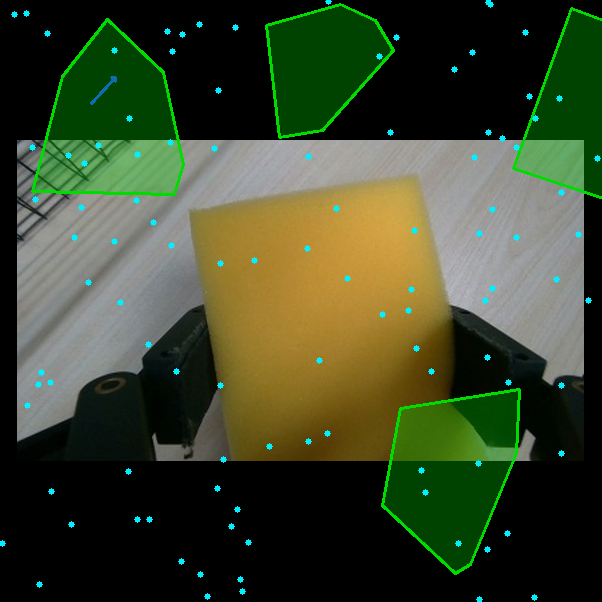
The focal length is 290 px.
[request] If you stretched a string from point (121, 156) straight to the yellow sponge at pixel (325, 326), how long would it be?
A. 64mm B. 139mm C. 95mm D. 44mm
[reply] B. 139mm
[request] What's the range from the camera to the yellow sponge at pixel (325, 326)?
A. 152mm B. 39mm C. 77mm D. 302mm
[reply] C. 77mm
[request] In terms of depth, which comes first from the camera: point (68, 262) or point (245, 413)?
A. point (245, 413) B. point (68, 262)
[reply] A. point (245, 413)
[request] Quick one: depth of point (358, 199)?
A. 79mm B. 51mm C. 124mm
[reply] A. 79mm
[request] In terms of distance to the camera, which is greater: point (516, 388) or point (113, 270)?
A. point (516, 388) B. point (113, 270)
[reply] B. point (113, 270)
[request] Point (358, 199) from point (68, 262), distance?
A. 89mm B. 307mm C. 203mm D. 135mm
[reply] D. 135mm
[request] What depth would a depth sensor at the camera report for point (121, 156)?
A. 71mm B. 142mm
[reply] B. 142mm
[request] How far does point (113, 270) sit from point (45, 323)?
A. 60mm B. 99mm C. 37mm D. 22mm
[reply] C. 37mm
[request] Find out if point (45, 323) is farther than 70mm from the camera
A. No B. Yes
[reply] B. Yes
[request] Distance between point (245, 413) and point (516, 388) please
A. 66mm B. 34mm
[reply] A. 66mm
